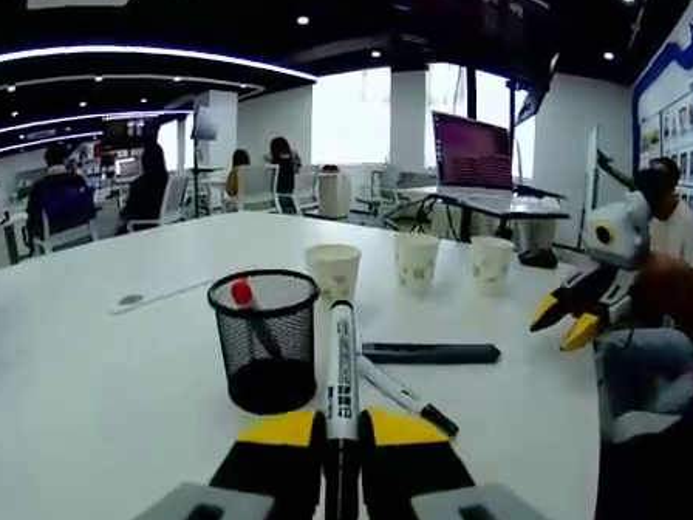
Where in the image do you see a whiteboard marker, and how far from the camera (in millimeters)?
(342,410), 116 millimeters

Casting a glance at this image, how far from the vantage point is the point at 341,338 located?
165mm

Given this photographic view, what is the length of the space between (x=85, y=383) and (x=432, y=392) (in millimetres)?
349

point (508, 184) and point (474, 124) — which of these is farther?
point (508, 184)

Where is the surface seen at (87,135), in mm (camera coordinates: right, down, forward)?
(-4921, -2441, 4462)

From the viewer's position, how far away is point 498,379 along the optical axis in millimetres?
289

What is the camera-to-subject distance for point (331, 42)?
13.053ft

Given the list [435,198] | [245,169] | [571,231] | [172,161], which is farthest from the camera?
[172,161]

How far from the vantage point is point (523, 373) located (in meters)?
0.30

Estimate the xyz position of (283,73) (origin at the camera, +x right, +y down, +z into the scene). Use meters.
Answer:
(-1.071, -3.301, 5.039)

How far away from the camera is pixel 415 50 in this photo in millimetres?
763

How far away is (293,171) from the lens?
3339 mm

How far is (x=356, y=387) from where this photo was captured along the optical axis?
0.435 feet

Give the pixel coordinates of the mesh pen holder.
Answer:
(263, 342)

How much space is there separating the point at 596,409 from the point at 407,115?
4970 millimetres

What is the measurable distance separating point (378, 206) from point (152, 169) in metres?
3.12

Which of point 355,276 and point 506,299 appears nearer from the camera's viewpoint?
point 355,276

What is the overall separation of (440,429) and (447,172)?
798 mm

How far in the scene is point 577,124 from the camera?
10.663ft
